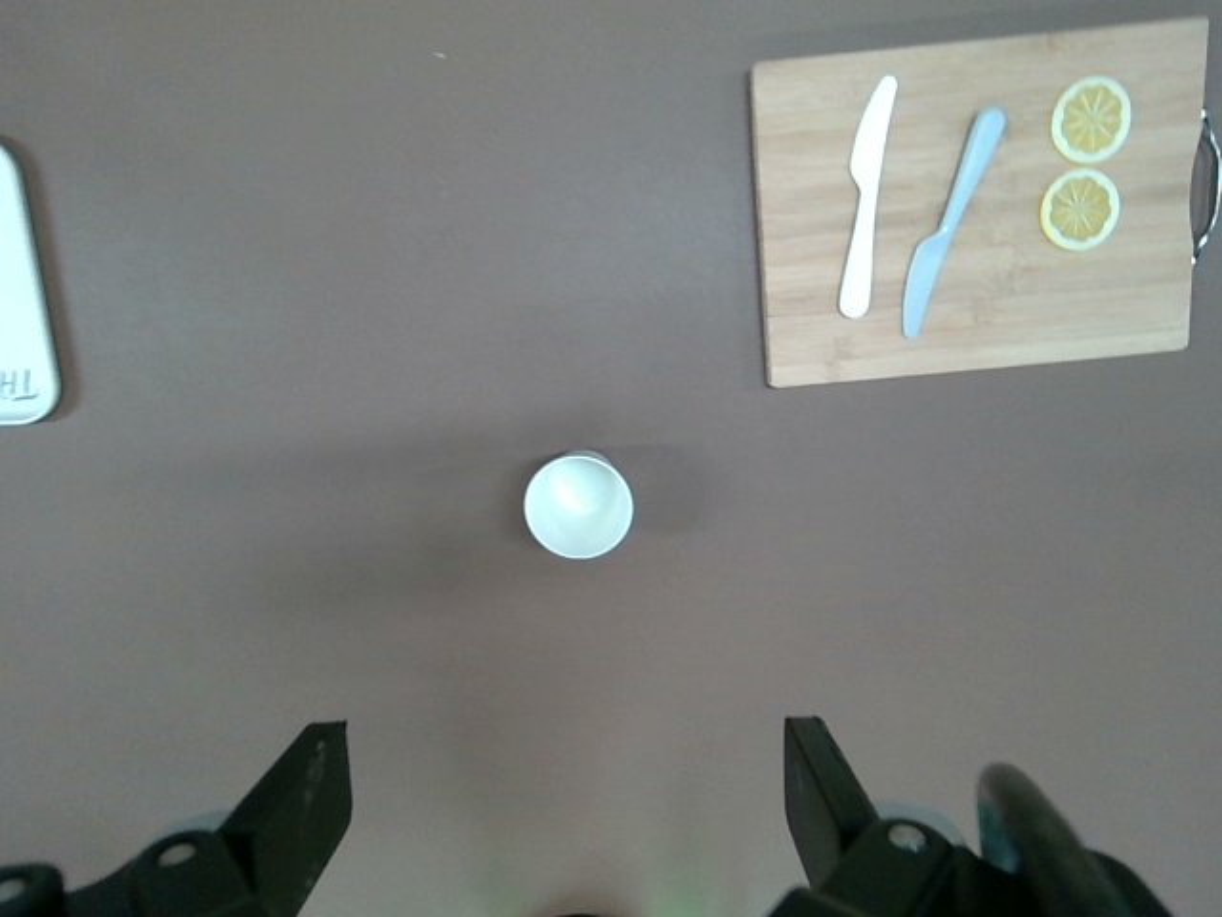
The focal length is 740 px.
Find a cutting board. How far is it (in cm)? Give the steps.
Pixel: (974, 287)
Edges: (972, 40), (1002, 367)
Size in the image = √((1002 − 972)² + (367 − 40)²) = 328 px
Physical size ≈ 24.2 cm
Depth = focal length × physical size ÷ size in the image = 740 × 24.2 ÷ 328 = 54.6 cm
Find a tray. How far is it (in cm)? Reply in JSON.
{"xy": [21, 287], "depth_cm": 57.3}
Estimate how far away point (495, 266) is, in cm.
57.6
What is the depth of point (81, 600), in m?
0.63
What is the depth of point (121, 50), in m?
0.55
